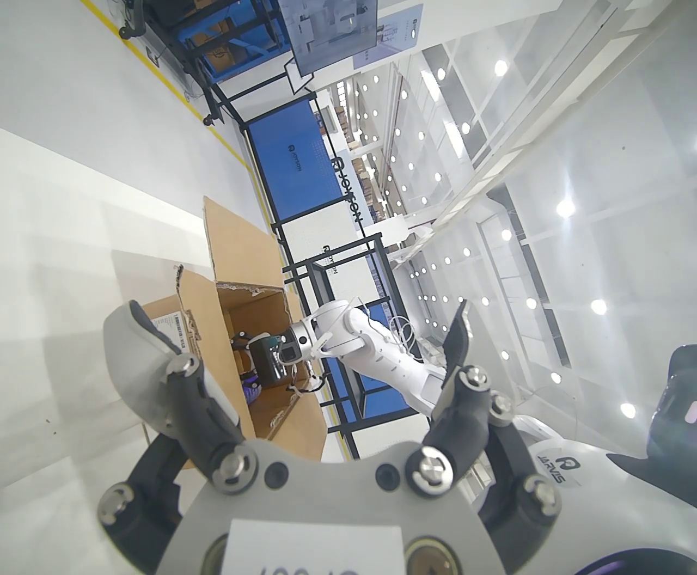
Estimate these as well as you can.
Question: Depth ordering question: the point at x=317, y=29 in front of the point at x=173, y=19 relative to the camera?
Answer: no

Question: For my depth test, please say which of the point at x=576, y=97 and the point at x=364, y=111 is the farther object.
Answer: the point at x=364, y=111

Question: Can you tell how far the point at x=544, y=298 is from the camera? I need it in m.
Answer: 4.46 m

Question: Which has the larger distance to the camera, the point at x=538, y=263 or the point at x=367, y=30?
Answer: the point at x=538, y=263

